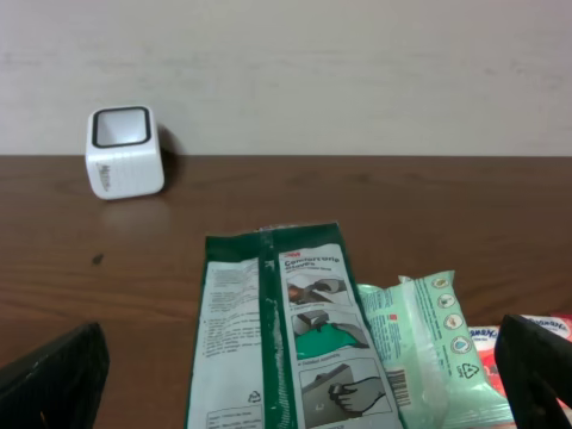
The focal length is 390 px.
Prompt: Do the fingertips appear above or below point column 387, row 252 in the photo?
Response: below

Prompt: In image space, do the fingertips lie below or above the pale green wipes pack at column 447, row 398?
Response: above

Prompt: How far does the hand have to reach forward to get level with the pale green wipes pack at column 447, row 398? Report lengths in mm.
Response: ~88 mm

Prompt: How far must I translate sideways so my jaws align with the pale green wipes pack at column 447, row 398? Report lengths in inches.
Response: 3.5 in to the right

